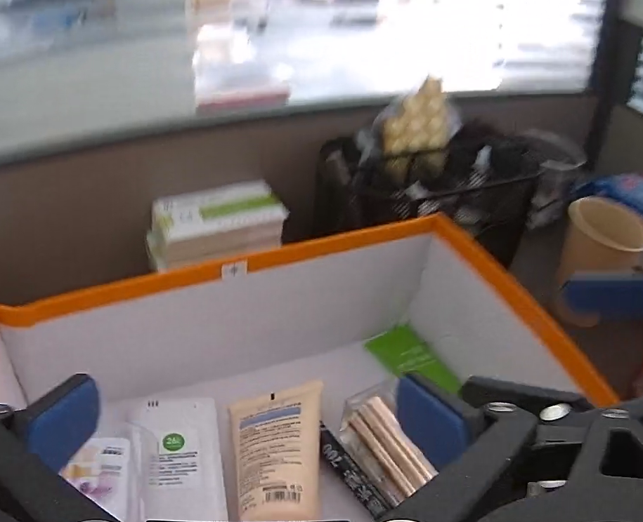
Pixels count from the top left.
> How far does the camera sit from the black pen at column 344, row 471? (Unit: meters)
The estimated depth of the black pen at column 344, row 471 from the camera is 0.290 m.
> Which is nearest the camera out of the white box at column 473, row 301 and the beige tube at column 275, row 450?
For the white box at column 473, row 301 versus the beige tube at column 275, row 450, closer to the camera is the beige tube.
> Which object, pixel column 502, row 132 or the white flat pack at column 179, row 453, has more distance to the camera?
Given pixel column 502, row 132 and the white flat pack at column 179, row 453, the farther one from the lens is pixel column 502, row 132.
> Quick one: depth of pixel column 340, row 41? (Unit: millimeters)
Pixel column 340, row 41 sits 398 mm from the camera.
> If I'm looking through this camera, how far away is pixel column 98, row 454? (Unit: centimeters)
The camera is separated from pixel column 98, row 454 by 23.2 cm.
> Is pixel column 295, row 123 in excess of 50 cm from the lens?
No
